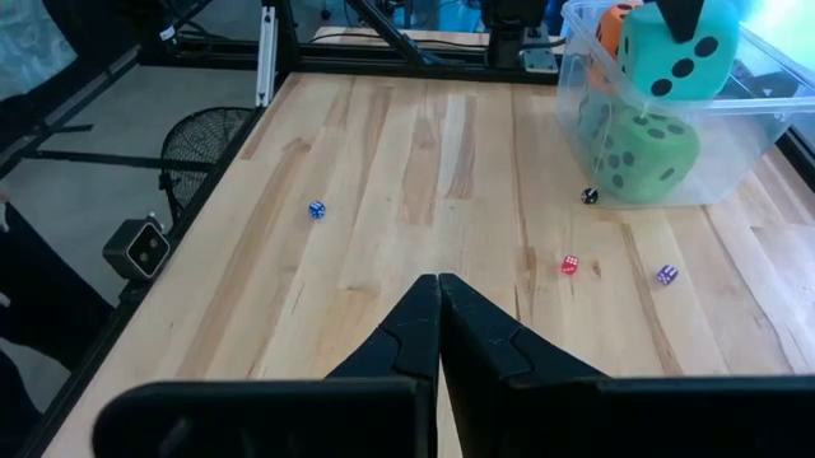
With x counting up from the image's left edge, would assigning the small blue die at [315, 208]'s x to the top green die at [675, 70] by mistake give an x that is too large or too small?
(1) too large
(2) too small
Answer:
2
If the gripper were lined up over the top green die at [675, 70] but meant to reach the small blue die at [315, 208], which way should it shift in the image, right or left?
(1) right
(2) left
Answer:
2
